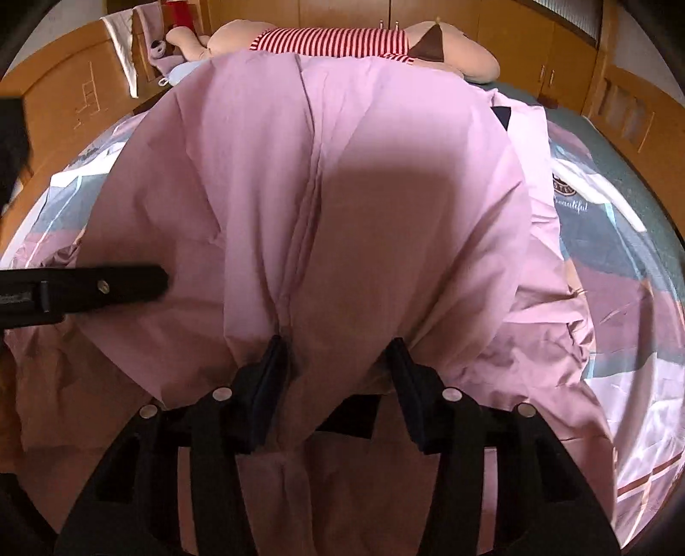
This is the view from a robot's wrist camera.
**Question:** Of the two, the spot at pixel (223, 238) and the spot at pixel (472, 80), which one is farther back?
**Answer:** the spot at pixel (472, 80)

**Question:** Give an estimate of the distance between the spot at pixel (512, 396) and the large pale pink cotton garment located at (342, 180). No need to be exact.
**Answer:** 14 centimeters

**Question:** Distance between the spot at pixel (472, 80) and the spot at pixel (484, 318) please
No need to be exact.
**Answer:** 92 centimeters

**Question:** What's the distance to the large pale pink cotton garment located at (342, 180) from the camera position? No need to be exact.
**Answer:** 12 centimeters

